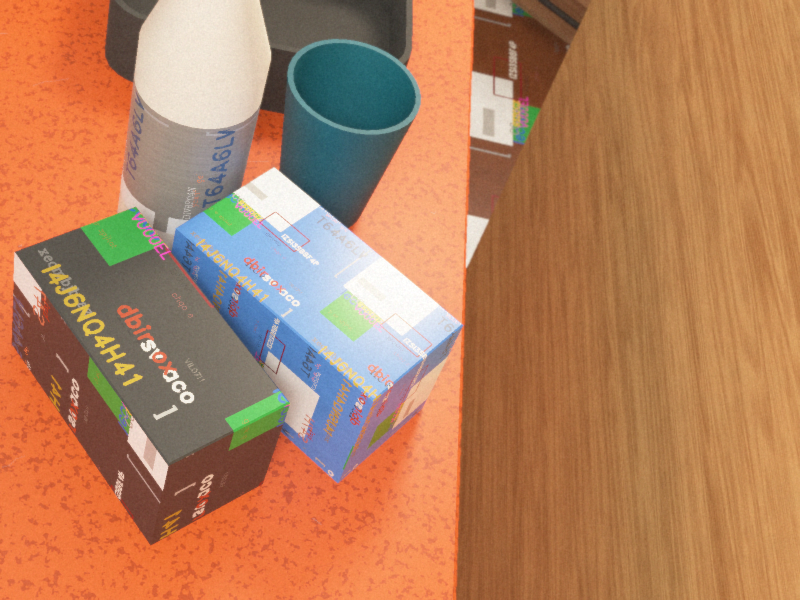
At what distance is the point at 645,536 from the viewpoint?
66.1 centimetres

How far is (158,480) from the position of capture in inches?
20.39

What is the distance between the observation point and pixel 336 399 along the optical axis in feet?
1.852

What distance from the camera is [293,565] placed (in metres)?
0.569

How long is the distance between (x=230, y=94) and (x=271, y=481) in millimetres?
184

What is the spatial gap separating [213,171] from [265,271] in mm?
56

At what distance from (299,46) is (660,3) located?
24.2 centimetres

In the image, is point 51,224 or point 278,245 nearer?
point 278,245

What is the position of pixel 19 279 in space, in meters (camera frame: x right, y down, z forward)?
(-0.171, -0.009, 0.558)

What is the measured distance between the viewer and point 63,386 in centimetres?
56.7

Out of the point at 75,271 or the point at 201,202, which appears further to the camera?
the point at 201,202

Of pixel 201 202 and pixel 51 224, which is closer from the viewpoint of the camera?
pixel 201 202

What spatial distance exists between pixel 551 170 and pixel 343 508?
19.06 inches

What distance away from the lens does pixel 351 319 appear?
1.873 ft

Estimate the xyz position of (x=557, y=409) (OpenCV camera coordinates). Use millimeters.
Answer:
(109, 76, 858)

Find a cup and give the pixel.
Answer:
(351,101)

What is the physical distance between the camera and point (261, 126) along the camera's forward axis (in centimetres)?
74.1

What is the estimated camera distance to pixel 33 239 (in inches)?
25.42
